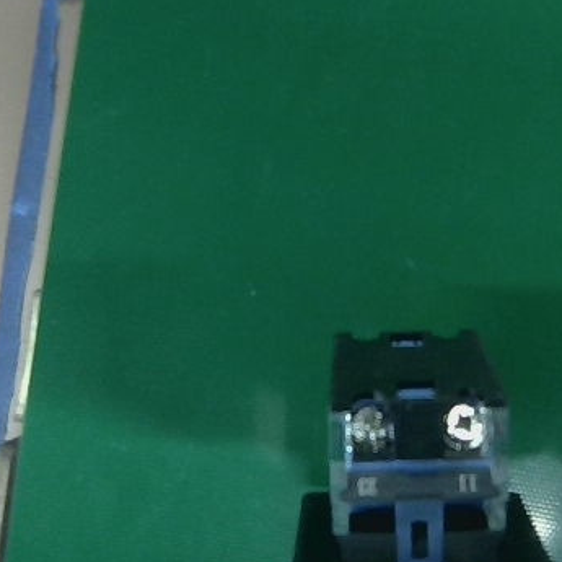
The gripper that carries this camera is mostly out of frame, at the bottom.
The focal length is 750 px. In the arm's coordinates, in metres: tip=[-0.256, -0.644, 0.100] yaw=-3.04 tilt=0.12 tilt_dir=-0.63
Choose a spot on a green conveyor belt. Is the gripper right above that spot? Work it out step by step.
Green conveyor belt: pixel (373, 106)
Spot straight below the gripper: (409, 543)
Gap right in the image ≈ -0.008 m
Gap up in the image ≈ 0.099 m
Image right, in the arm's axes = (cos(yaw), sin(yaw)) = (cos(-3.04), sin(-3.04)) = (-0.995, -0.101)
Image up, in the arm's axes = (-sin(yaw), cos(yaw)) = (0.101, -0.995)
Move = gap right * image right + gap up * image up = -0.008 * (-0.995, -0.101) + 0.099 * (0.101, -0.995) = (0.018, -0.098) m
Goal = tip + move = (-0.256, -0.644) + (0.018, -0.098) = (-0.238, -0.742) m
Distance to move = sqrt(0.018^2 + (-0.098)^2) = 0.100 m
Lined up (within 0.02 m)? 0.100 >= 0.02, so no
